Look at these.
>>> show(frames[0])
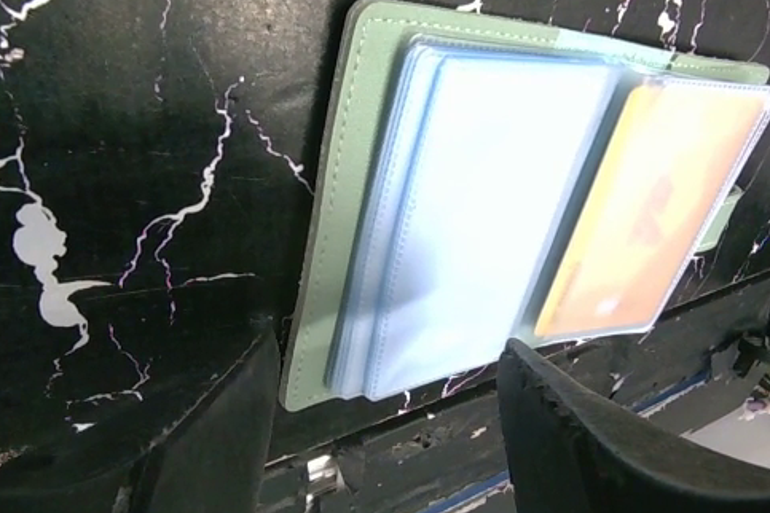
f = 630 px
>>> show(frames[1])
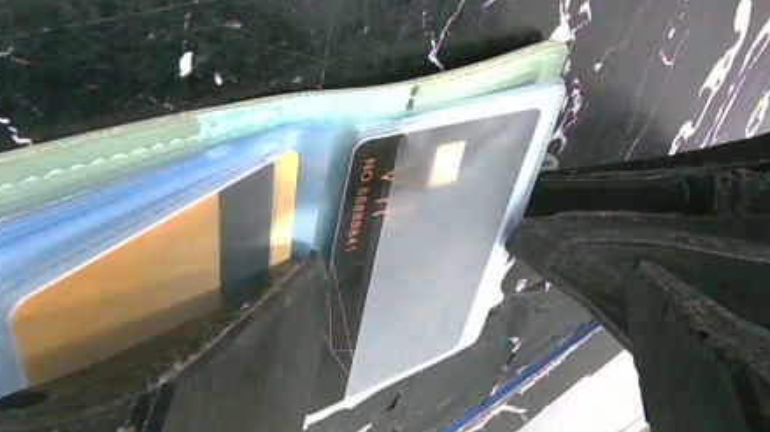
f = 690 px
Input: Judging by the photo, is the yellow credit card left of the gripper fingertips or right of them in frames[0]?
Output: right
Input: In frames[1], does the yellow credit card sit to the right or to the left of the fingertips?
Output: left
